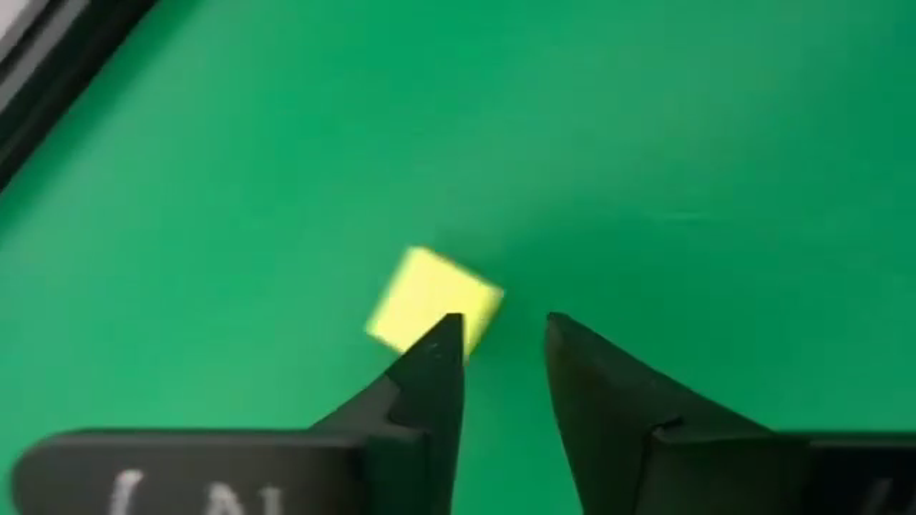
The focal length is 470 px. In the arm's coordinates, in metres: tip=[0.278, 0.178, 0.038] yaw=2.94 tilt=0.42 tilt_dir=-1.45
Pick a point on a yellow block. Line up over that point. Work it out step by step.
Yellow block: at (434, 288)
Where the gripper would land: (510, 330)
Offset right in the picture ≈ -0.020 m
Offset up in the picture ≈ 0.013 m
Picture right, in the arm's axes = (cos(yaw), sin(yaw)) = (cos(2.94), sin(2.94)) = (-0.980, 0.200)
Picture up, in the arm's axes = (-sin(yaw), cos(yaw)) = (-0.200, -0.980)
Move = offset right · picture right + offset up · picture up = -0.020 · (-0.980, 0.200) + 0.013 · (-0.200, -0.980) = (0.017, -0.017) m
New position = tip + move = (0.278, 0.178) + (0.017, -0.017) = (0.295, 0.161) m
Length of the move = √(0.017² + (-0.017)²) = 0.024 m
Already lined up (within 0.02 m)? 0.024 ≥ 0.02, so no
